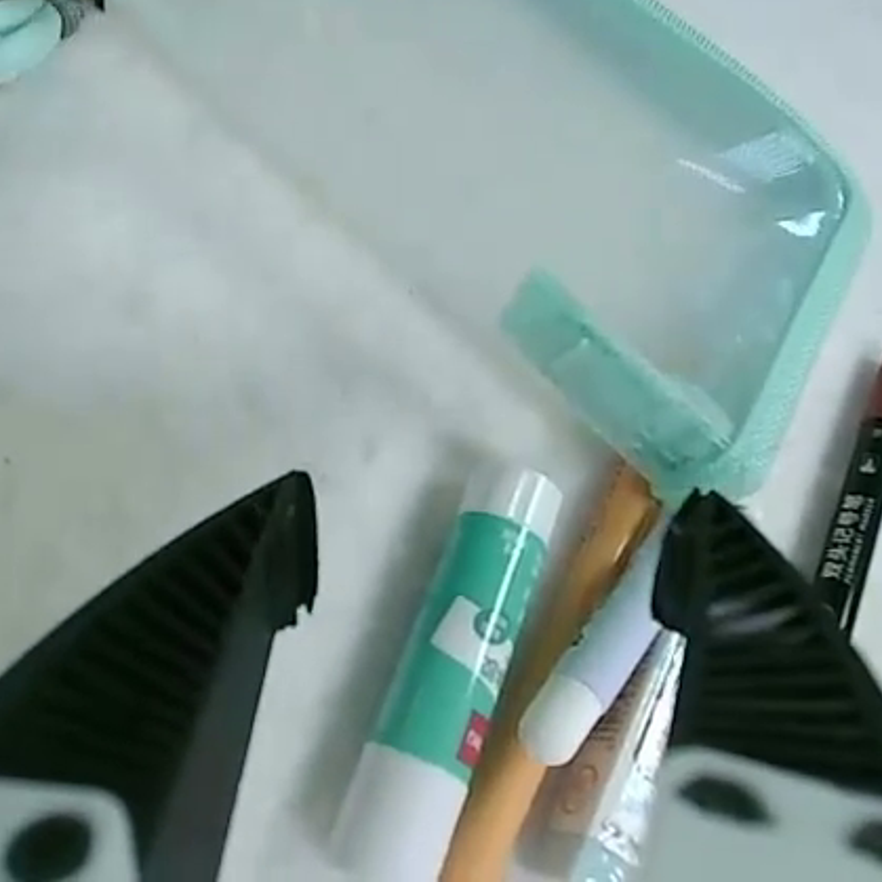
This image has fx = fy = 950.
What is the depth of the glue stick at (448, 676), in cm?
17.5
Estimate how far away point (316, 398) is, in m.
0.206
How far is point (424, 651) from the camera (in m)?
0.178
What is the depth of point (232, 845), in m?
0.171
